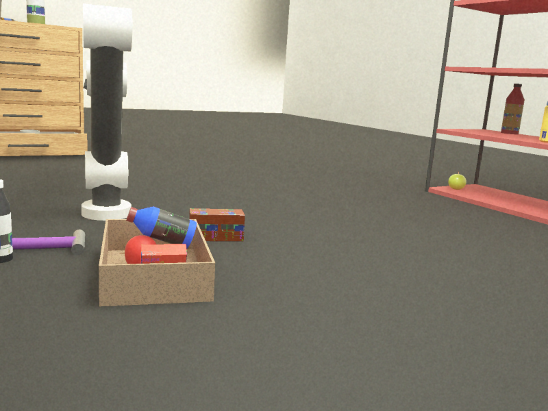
Q1. Need the camera-distance difference: the point at (309, 179) minus the bottle located at (163, 225).
A1. It's 1.19 m deeper.

Q2. Need the camera-distance difference: the point at (72, 181) minus the point at (316, 288).
A2. It's 0.83 m deeper.

Q3. Need the camera-distance difference: the box located at (220, 223) minus the point at (146, 238).
A3. It's 0.24 m deeper.

